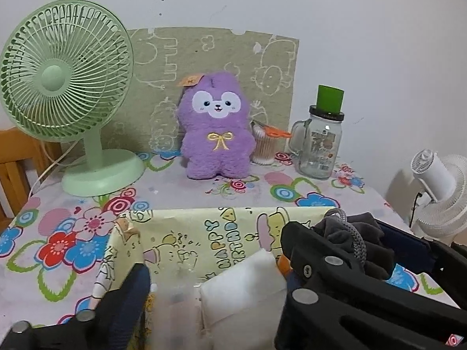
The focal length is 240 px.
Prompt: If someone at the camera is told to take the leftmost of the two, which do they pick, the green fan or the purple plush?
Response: the green fan

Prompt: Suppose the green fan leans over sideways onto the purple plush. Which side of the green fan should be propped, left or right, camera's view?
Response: right

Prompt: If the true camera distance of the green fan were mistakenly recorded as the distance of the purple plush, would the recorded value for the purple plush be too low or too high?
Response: too low

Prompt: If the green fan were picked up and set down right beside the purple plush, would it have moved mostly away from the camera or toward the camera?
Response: away from the camera

